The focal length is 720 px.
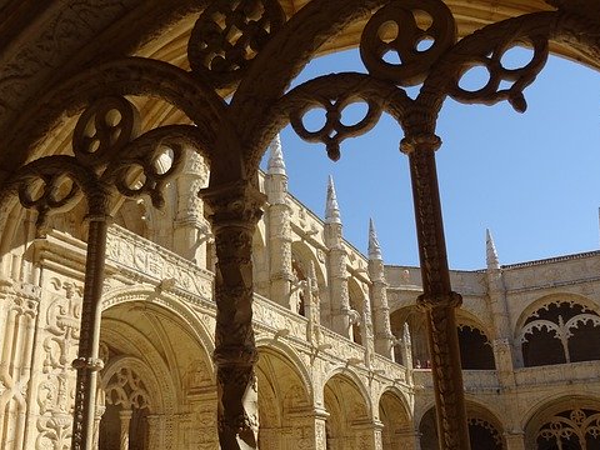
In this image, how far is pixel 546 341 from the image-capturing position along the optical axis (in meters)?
24.8

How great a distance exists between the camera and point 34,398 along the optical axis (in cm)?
541

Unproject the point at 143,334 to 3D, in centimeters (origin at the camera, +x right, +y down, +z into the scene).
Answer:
(-245, 170, 1123)

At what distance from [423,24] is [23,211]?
305 cm

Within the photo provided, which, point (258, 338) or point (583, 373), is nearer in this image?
point (258, 338)

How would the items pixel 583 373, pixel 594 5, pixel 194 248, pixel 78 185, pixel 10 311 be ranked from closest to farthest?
1. pixel 594 5
2. pixel 78 185
3. pixel 10 311
4. pixel 194 248
5. pixel 583 373

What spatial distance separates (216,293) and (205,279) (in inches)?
320

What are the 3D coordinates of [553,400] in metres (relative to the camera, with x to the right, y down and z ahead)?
(7.43, 5.16, 21.51)

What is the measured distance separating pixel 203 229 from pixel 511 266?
14527 mm

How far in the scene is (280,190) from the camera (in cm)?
1798

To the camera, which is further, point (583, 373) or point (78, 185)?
point (583, 373)

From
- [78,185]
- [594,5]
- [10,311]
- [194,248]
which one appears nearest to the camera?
[594,5]

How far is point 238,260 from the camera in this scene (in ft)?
12.4

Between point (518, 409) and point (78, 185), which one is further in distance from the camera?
point (518, 409)

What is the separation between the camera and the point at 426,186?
3.71 meters

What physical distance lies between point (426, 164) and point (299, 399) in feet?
38.5

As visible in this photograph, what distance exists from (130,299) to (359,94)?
21.5ft

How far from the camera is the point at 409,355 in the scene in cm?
2107

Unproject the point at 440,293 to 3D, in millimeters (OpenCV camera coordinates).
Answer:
(658, 319, 3415)

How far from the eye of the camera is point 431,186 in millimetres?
3707

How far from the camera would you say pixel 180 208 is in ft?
43.2

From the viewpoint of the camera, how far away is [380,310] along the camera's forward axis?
73.5ft

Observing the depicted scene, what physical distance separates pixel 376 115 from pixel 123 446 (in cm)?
846
